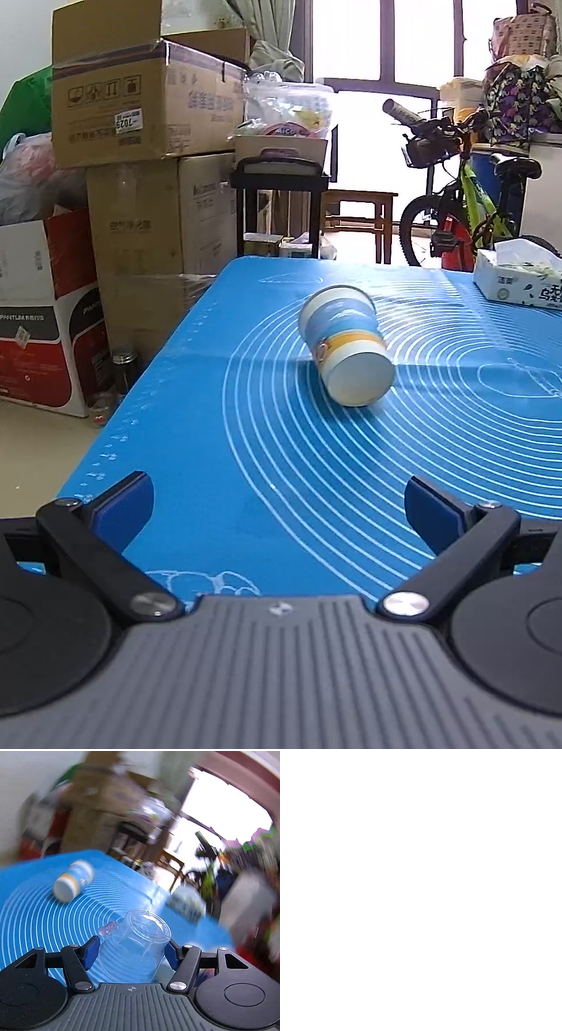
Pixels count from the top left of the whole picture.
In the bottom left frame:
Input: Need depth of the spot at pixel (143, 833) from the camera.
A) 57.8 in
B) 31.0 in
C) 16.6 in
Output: B
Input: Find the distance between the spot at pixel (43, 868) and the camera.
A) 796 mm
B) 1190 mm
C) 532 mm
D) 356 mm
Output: D
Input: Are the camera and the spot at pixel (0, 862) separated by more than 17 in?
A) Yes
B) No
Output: A
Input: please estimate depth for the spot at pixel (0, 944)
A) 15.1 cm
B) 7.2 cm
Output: A
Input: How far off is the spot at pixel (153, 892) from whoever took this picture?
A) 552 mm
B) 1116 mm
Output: A
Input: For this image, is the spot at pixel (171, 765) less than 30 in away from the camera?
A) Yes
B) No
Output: B
